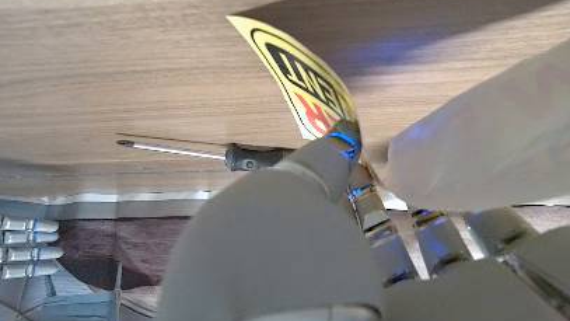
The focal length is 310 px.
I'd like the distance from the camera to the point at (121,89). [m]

About 0.258 metres.

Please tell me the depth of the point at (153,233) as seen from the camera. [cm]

The point at (153,233) sits about 75.5 centimetres away.

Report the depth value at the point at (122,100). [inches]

I'd estimate 11.0 inches.

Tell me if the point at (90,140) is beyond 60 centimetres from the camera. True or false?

False.

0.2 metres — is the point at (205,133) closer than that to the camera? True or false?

False.

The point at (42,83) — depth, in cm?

I'd estimate 25.9 centimetres.

